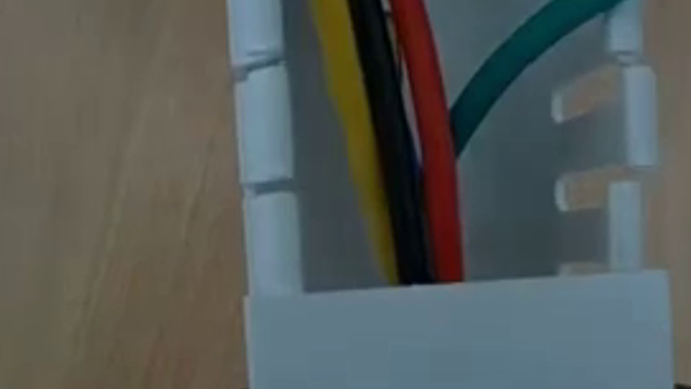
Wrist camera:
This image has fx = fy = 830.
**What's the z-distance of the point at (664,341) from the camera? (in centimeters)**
8.9

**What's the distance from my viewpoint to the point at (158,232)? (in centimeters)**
12.9

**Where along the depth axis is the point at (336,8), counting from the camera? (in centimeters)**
10.2

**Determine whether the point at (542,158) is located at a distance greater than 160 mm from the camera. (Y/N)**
N

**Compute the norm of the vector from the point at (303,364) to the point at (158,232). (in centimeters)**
4.8

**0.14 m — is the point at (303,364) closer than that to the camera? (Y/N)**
Y

